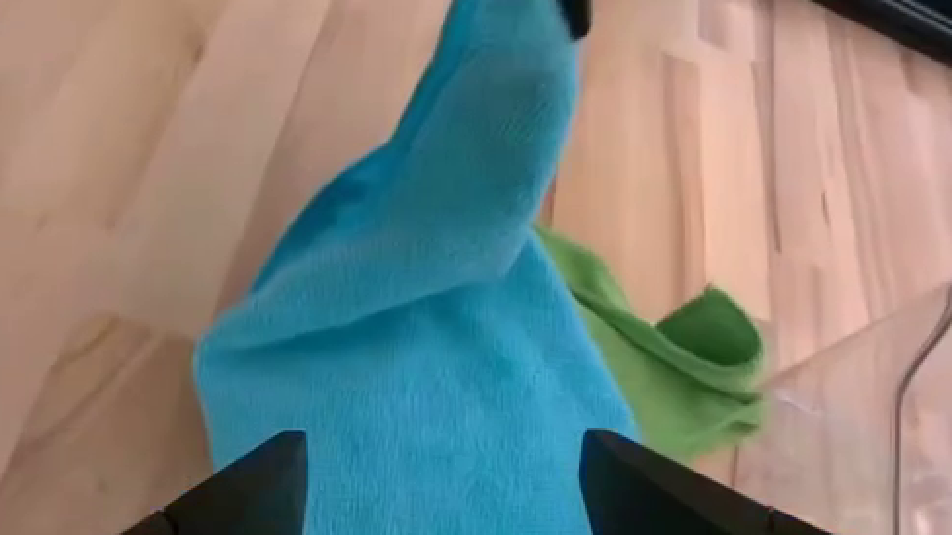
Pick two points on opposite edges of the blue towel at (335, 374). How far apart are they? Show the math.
Physical span ≈ 13.1 cm
Edges: (200, 395), (586, 336)
Span in pixels = √((586 - 200)² + (395 - 336)²) = 390 px
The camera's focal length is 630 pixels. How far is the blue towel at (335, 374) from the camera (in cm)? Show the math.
Depth = focal length · physical span / span in pixels = 630 · 13.1 / 390 = 21.2 cm
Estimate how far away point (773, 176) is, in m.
0.38
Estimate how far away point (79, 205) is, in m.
0.25
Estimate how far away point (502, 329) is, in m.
0.21
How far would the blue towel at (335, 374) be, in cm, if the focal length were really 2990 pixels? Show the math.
Depth = focal length · physical span / span in pixels = 2990 · 13.1 / 390 = 100.4 cm
